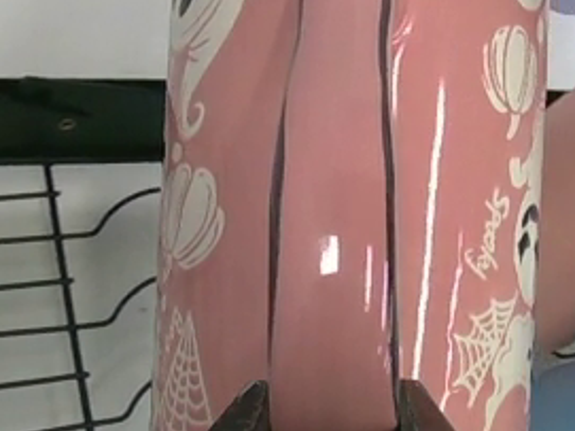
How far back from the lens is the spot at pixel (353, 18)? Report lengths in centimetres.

Estimated at 14.1 cm.

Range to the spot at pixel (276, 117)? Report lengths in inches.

Estimated at 5.7 in.

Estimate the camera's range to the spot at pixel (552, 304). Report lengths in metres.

The spot at pixel (552, 304) sits about 0.313 m away.

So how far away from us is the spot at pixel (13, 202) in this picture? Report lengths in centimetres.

Looks like 30.6 cm.

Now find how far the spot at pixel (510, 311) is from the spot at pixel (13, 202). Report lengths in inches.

The distance is about 8.1 in.

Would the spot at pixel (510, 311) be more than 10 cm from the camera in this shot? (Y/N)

Y

